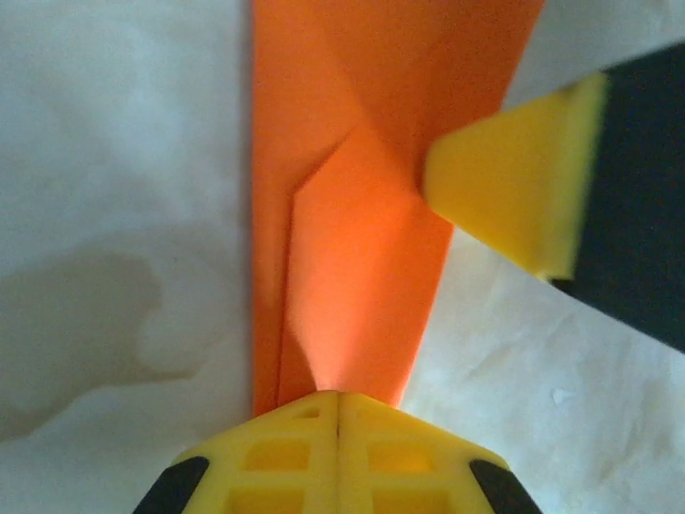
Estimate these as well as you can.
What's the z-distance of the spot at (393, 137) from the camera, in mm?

Roughly 93 mm.

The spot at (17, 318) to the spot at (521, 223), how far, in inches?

I get 3.3 in.

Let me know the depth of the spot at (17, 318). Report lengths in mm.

Its depth is about 63 mm.

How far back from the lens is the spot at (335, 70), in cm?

Close to 8.4 cm.

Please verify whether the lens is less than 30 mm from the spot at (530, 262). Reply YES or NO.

NO

